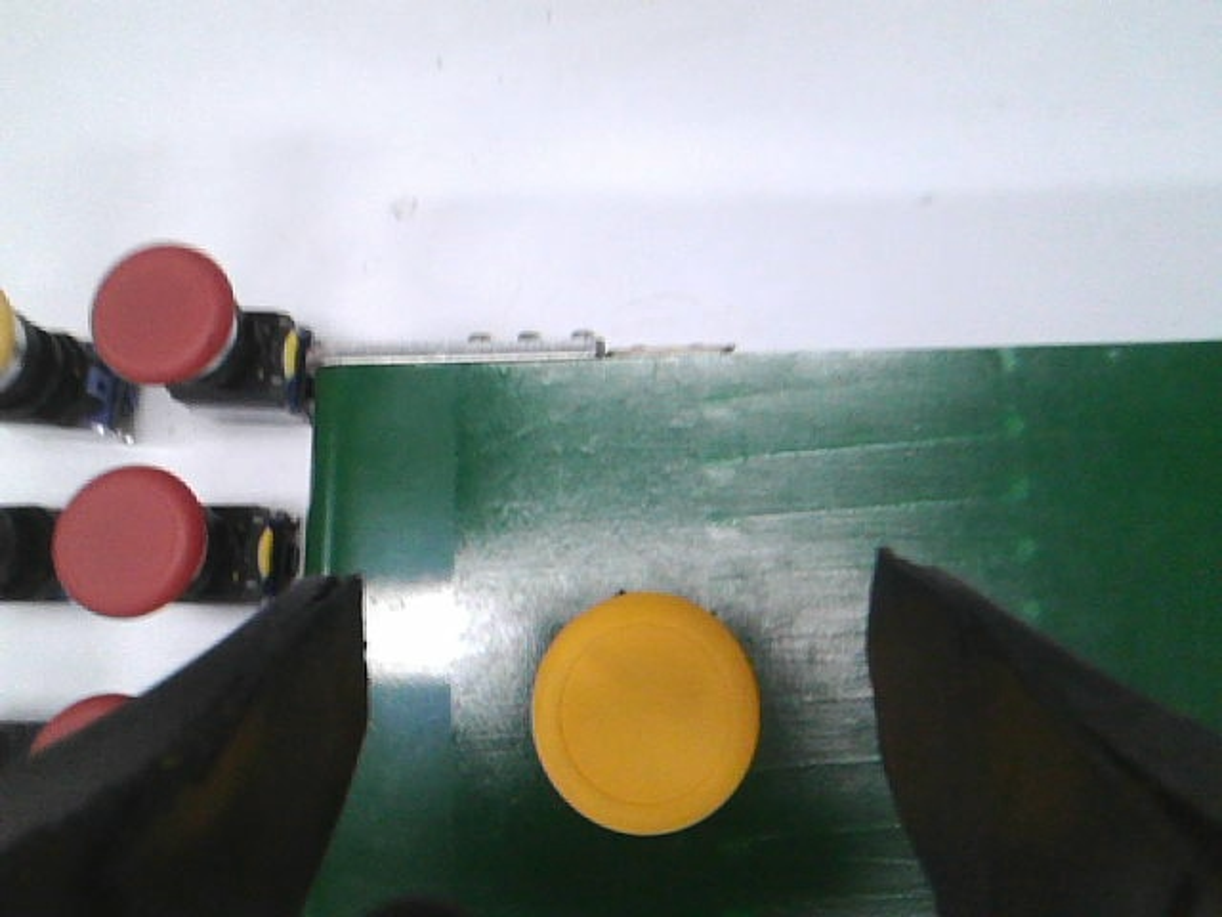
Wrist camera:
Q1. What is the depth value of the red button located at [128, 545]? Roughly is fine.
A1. 24cm.

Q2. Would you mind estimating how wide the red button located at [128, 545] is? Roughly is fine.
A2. 4cm.

